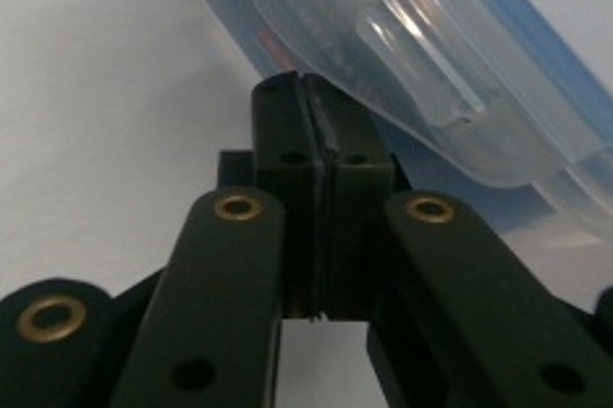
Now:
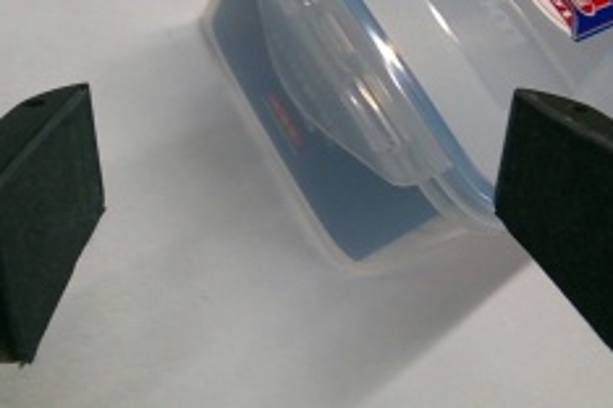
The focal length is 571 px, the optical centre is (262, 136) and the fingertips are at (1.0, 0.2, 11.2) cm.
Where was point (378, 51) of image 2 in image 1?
out of view
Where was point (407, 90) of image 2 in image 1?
out of view
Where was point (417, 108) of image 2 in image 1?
[510, 29]
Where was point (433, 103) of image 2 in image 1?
[542, 13]
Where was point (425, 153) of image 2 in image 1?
[539, 121]
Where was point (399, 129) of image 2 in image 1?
[477, 77]
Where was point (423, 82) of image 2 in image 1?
out of view
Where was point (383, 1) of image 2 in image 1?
out of view
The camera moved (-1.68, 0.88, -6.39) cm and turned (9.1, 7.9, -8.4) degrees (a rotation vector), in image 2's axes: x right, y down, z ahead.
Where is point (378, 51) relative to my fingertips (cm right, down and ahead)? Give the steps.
In image 1: out of view, so can't triangulate
Depth by eye ≈ 14.1 cm
Right of the camera = (x − centre x) × depth / focal length = (378 − 262) × 14.1 / 571 = 2.9 cm
Down from the camera = (y − centre y) × depth / focal length = (51 − 136) × 14.1 / 571 = -2.1 cm
Offset = (right, down, depth) − fingertips = (2.9, -2.1, 14.1) − (1.0, 0.2, 11.2) = (1.9, -2.3, 2.9) cm
Between the fingers? no
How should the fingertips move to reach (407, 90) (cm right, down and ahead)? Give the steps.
In image 1: out of view, so can't triangulate
Depth by eye ≈ 13.8 cm
Right of the camera = (x − centre x) × depth / focal length = (407 − 262) × 13.8 / 571 = 3.5 cm
Down from the camera = (y − centre y) × depth / focal length = (90 − 136) × 13.8 / 571 = -1.1 cm
Offset = (right, down, depth) − fingertips = (3.5, -1.1, 13.8) − (1.0, 0.2, 11.2) = (2.5, -1.3, 2.6) cm
Between the fingers? no
